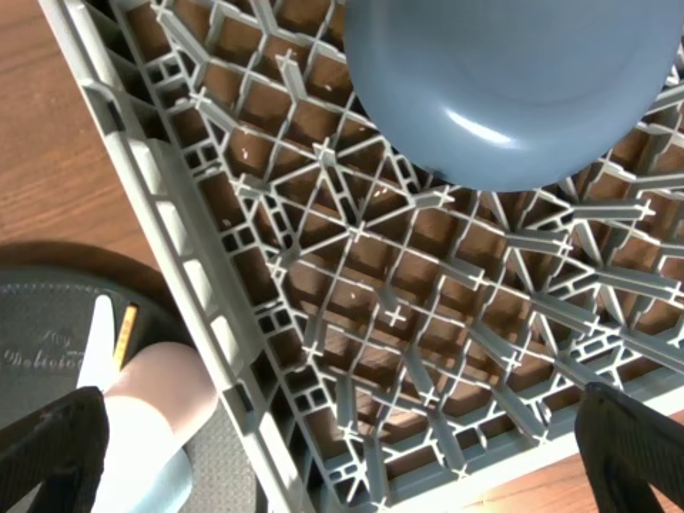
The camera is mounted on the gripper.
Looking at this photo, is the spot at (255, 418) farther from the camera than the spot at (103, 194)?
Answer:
no
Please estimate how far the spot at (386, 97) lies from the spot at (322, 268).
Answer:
about 14.1 cm
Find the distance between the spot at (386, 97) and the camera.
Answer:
about 25.9 cm
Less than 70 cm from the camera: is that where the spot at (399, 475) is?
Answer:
yes
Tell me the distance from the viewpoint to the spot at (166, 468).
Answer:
about 34.4 cm
